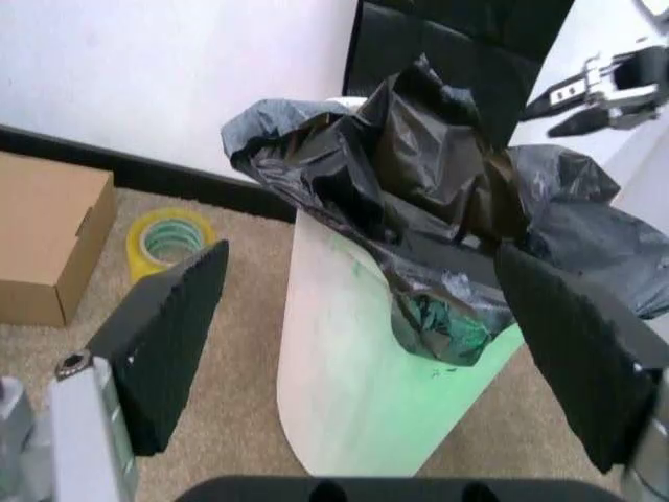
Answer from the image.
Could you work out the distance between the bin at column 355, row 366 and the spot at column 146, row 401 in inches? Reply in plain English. A straight line from the bin at column 355, row 366 to the spot at column 146, row 401 would be 8.6 inches long.
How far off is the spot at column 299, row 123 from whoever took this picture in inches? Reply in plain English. The spot at column 299, row 123 has a depth from the camera of 10.4 inches.
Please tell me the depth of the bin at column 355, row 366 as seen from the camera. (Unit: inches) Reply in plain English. The range from the camera to the bin at column 355, row 366 is 11.0 inches.
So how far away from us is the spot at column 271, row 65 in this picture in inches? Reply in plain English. The range from the camera to the spot at column 271, row 65 is 21.1 inches.
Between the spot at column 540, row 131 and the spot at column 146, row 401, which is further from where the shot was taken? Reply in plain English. Depth comparison of the spot at column 146, row 401 and the spot at column 540, row 131: the farther is the spot at column 540, row 131.
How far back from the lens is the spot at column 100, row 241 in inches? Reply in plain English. Looking through the camera, the spot at column 100, row 241 is about 19.8 inches away.
